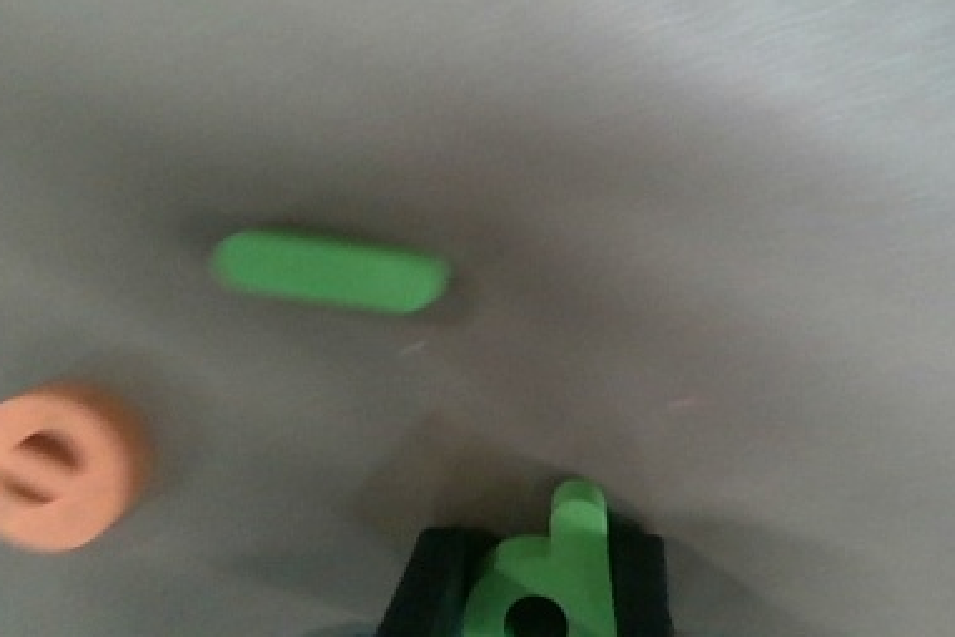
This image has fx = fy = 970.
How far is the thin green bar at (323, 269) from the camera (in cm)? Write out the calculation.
Physical size ≈ 3.6 cm
Opposite edges: (211, 253), (447, 287)
Apparent size = √((447 - 211)² + (287 - 253)²) = 238 px
Distance = focal length · physical size / apparent size = 970 · 3.6 / 238 = 14.7 cm
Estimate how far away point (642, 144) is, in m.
0.150
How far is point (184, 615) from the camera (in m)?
0.162
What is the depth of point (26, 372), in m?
0.156
